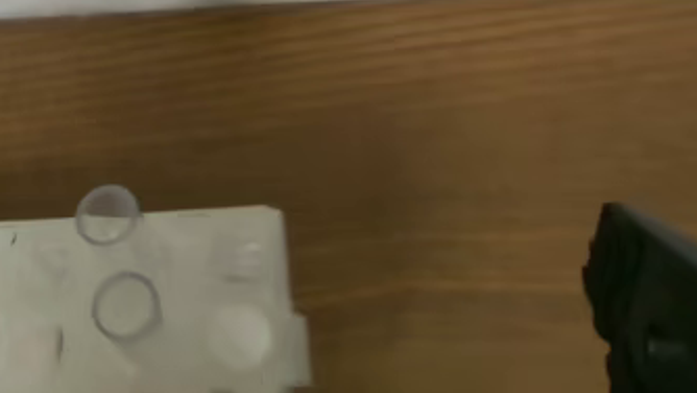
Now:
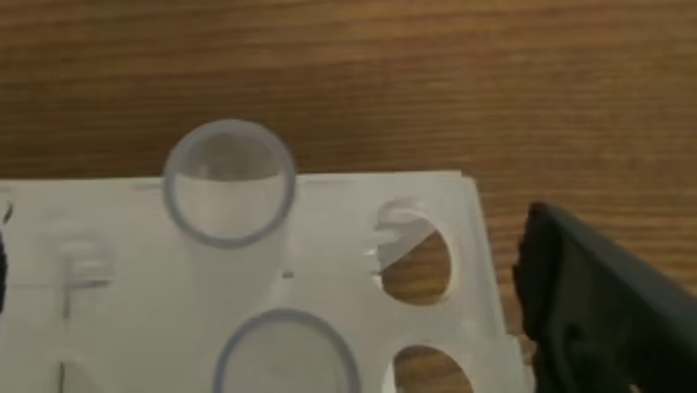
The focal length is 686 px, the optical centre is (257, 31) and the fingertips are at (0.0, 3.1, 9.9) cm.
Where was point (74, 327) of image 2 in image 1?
[59, 303]
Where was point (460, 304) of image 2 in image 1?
[262, 282]
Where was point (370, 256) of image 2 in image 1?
[218, 258]
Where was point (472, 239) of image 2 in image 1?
[274, 247]
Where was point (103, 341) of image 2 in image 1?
[72, 310]
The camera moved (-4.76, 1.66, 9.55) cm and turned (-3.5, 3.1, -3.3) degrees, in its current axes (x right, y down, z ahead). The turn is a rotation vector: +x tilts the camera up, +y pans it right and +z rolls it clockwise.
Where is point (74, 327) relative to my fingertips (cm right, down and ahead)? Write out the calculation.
Same point in image 1: (59, 303)
Lens distortion: small
Without the rotation = (59, 303) rotated by (3.5, -3.1, 3.3) degrees = (9, 247)
Disparity in y = 247 - 327 = -80 px
Pixels from centre = 247 - 31 = 216 px
Depth = (focal length * move down - pixels from centre * move ahead) / disparity = (686 * 1.66 - 216 * 9.55) / (-80) = (1138.76 - 2062.8) / (-80) = -924.04 / (-80) = 11.6 cm
Right of the camera = (x - centre x) * depth / focal length = (74 - 257) * 11.6 / 686 = -3.1 cm
Down from the camera = (y - centre y) * depth / focal length = (327 - 31) * 11.6 / 686 = 5.0 cm
Offset = (right, down, depth) - fingertips = (-3.1, 5.0, 11.6) - (0.0, 3.1, 9.9) = (-3.1, 1.9, 1.7) cm
Between the fingers? no
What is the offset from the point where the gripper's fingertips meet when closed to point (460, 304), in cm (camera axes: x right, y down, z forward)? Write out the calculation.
Same point in image 1: (262, 282)
Lens distortion: small
Without the rotation = (262, 282) rotated by (3.5, -3.1, 3.3) degrees = (212, 235)
Disparity in x = 212 - 460 = -248 px
Pixels from centre = 212 - 257 = -45 px
Depth = (focal length * move right - pixels from centre * move ahead) / disparity = (686 * (-4.76) - (-45) * 9.55) / (-248) = (-3265.36 - (-429.75)) / (-248) = -2835.61 / (-248) = 11.4 cm
Right of the camera = (x - centre x) * depth / focal length = (460 - 257) * 11.4 / 686 = 3.4 cm
Down from the camera = (y - centre y) * depth / focal length = (304 - 31) * 11.4 / 686 = 4.5 cm
Offset = (right, down, depth) - fingertips = (3.4, 4.5, 11.4) - (0.0, 3.1, 9.9) = (3.4, 1.4, 1.5) cm
Between the fingers? no
